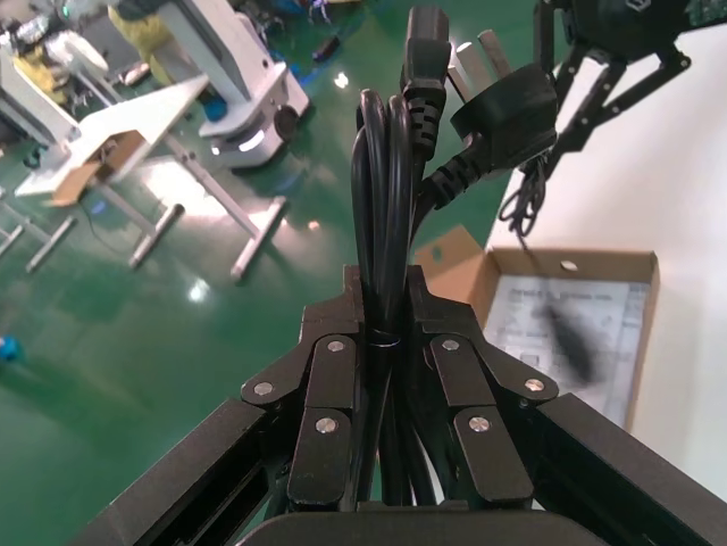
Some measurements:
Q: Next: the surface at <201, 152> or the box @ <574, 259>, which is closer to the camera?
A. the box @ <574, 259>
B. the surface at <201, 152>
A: A.
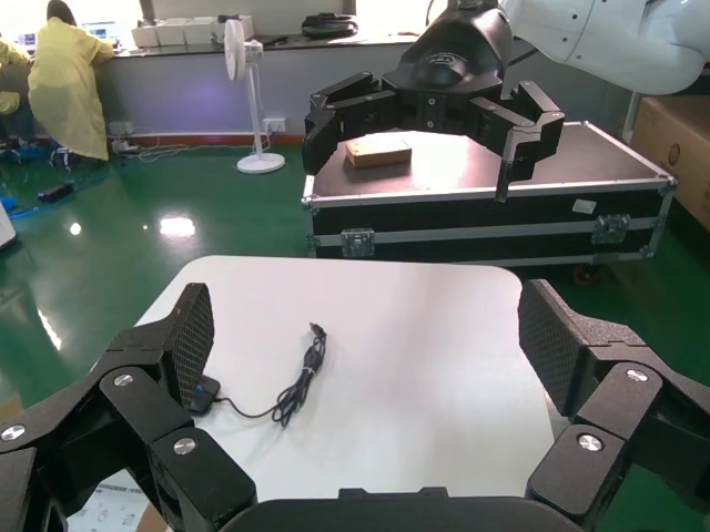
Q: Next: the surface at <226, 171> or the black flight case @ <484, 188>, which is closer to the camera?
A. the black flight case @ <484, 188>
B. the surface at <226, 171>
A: A.
